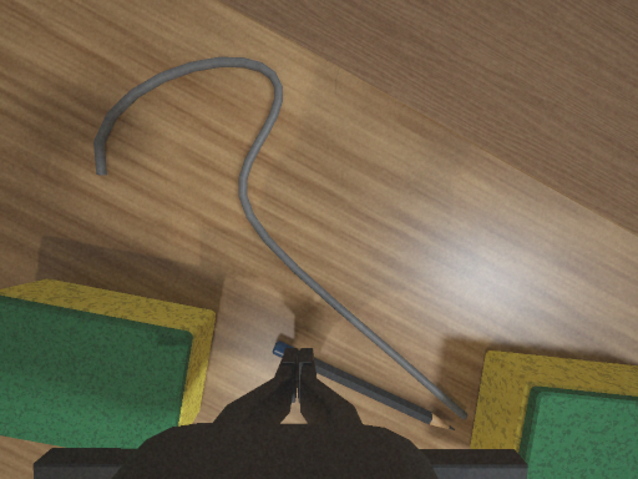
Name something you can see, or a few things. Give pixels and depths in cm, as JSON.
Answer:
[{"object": "pencil", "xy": [369, 391], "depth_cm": 15.0}, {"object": "sponge", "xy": [97, 364], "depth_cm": 12.0}]

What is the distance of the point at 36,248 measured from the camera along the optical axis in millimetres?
150

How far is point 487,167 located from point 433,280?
0.222 feet

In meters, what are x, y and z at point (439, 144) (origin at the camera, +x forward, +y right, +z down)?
(0.146, 0.065, -0.051)

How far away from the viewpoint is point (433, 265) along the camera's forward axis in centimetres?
15.1

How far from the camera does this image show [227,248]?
0.150 meters

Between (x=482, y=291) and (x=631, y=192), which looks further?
(x=631, y=192)

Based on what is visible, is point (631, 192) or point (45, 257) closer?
point (45, 257)

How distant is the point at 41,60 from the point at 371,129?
17.7cm

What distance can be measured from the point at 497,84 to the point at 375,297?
88.0cm

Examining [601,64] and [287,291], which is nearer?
[287,291]

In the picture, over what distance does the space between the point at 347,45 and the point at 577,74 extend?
637 mm

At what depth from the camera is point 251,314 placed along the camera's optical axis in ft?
0.504

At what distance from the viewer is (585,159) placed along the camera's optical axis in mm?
763

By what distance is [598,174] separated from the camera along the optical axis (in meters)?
0.767

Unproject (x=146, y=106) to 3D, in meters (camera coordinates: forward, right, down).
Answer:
(0.144, -0.092, -0.070)

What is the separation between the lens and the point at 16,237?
15.0cm

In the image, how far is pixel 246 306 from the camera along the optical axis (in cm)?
15.3
